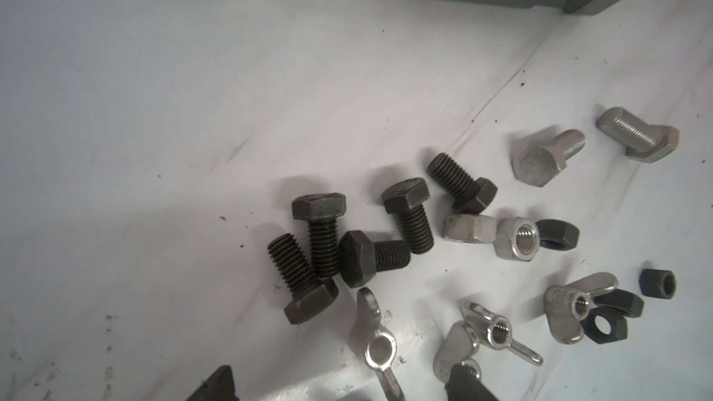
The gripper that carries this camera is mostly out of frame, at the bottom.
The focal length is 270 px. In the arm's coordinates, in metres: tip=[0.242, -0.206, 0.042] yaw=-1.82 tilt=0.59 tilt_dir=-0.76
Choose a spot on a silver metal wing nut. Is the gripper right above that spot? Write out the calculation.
Silver metal wing nut: pixel (371, 339)
Where the gripper would land: (316, 345)
Offset right in the picture ≈ 0.021 m
Offset up in the picture ≈ 0.005 m
Picture right, in the arm's axes = (cos(yaw), sin(yaw)) = (cos(-1.82), sin(-1.82)) = (-0.247, -0.969)
Picture up, in the arm's axes = (-sin(yaw), cos(yaw)) = (0.969, -0.247)
Move = offset right × picture right + offset up × picture up = 0.021 × (-0.247, -0.969) + 0.005 × (0.969, -0.247) = (0.000, -0.022) m
Target = tip + move = (0.242, -0.206) + (0.000, -0.022) = (0.242, -0.228) m
Length of the move = √(0.000² + (-0.022)²) = 0.022 m
Lined up (within 0.02 m)? 0.022 ≥ 0.02, so no
